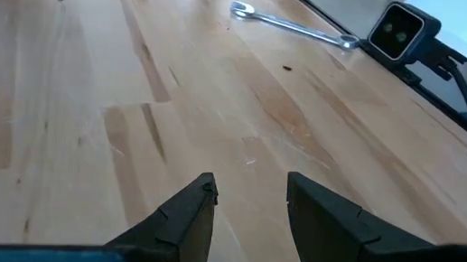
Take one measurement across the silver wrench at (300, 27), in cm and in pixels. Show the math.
Actual span ~ 14.5 cm
Endpoints: (230, 6), (358, 45)
Apparent span = sqrt((358 - 230)**2 + (45 - 6)**2) = 134 px
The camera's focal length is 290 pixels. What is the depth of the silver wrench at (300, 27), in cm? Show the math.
Distance from the camera = focal length * actual span / apparent span = 290 * 14.5 / 134 = 31.4 cm
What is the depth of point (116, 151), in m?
0.15
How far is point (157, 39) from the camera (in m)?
0.24
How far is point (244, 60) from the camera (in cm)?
24.8
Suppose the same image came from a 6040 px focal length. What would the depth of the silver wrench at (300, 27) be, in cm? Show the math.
Distance from the camera = focal length * actual span / apparent span = 6040 * 14.5 / 134 = 653.6 cm
